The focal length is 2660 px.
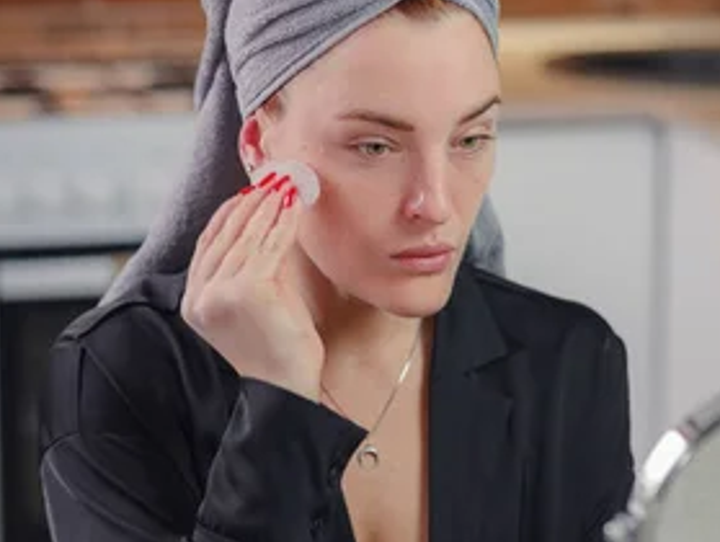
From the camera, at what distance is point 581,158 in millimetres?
4313

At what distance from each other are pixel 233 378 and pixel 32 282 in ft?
6.81

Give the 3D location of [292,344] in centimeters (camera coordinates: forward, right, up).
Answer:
(190, -5, -5)

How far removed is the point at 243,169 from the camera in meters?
2.13

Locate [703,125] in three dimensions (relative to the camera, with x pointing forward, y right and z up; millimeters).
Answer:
(4170, 539, 229)

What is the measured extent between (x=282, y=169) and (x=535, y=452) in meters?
0.33

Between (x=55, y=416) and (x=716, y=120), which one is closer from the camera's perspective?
(x=55, y=416)

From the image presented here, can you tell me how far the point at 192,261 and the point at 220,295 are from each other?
0.14 metres

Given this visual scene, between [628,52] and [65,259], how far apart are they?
3.97 ft

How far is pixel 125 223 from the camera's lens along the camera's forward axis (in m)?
4.15

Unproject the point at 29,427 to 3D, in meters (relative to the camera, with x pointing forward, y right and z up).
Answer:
(4.19, -0.52, -0.25)

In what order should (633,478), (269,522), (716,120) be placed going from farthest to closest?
(716,120) > (633,478) > (269,522)

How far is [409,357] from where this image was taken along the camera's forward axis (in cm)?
213

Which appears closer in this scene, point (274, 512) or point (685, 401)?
point (274, 512)

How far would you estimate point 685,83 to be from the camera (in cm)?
445

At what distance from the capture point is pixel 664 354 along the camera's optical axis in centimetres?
440

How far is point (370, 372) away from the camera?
2.11m

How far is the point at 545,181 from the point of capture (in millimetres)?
4301

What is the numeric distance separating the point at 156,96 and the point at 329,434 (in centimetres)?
243

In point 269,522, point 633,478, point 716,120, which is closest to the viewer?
point 269,522

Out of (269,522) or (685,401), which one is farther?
(685,401)

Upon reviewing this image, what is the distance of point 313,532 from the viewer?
6.23 ft

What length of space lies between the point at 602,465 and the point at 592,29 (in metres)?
2.93
